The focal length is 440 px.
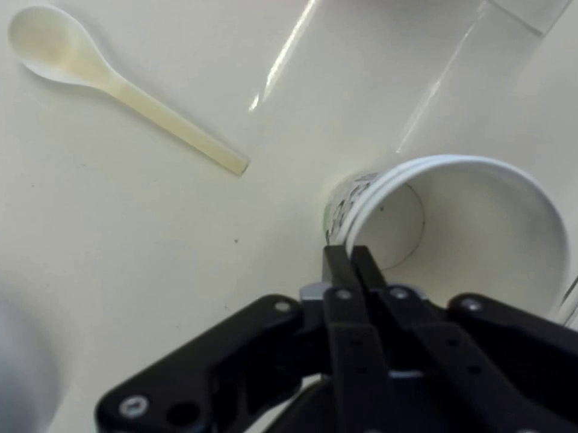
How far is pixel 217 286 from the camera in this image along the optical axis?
0.943 ft

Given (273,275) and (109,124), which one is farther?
(273,275)

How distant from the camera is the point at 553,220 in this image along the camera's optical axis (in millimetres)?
188

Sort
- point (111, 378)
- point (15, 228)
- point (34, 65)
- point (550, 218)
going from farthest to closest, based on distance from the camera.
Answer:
point (111, 378) > point (15, 228) > point (34, 65) > point (550, 218)

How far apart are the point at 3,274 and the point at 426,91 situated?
0.287 metres

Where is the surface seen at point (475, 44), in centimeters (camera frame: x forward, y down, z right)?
(28.6, -10.9, 11.7)

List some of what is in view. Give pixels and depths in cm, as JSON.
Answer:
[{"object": "pale spoon", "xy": [146, 102], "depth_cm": 25.3}]

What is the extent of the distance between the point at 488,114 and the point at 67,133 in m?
0.265

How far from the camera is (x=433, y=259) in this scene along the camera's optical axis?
273mm

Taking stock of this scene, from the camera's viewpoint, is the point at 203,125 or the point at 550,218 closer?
the point at 550,218

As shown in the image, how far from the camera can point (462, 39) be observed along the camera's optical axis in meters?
0.284

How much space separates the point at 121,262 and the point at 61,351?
0.234 feet

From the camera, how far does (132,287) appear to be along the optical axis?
278mm

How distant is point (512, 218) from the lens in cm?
20.7

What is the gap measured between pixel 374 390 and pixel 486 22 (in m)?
0.276

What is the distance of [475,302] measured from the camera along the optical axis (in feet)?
0.402

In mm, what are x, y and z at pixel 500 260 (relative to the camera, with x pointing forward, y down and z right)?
(219, 21, 102)

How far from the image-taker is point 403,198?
0.292m
